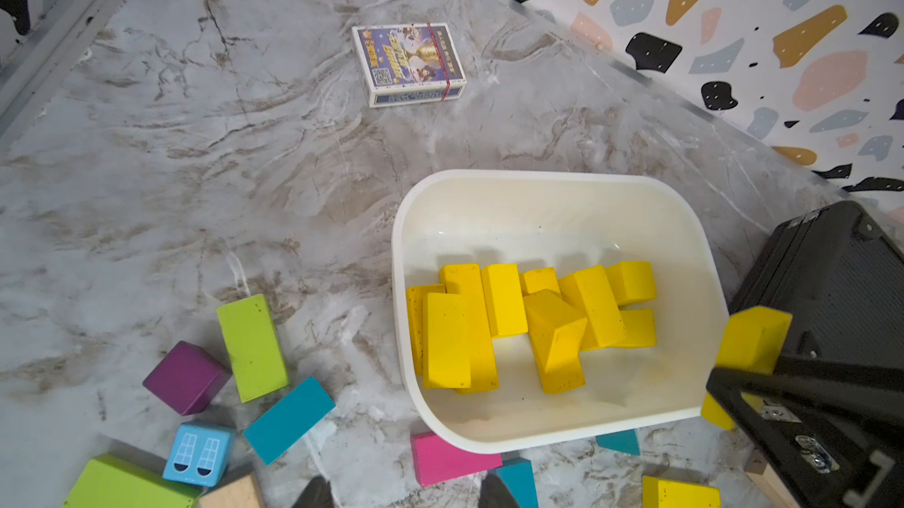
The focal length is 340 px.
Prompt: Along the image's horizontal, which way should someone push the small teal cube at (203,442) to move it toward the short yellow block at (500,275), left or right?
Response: right

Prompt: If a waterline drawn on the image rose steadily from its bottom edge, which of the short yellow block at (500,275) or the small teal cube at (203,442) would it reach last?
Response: the short yellow block

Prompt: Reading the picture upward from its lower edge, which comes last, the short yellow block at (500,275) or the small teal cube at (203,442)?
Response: the short yellow block

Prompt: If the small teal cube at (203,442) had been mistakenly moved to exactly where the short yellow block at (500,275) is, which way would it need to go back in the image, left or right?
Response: left

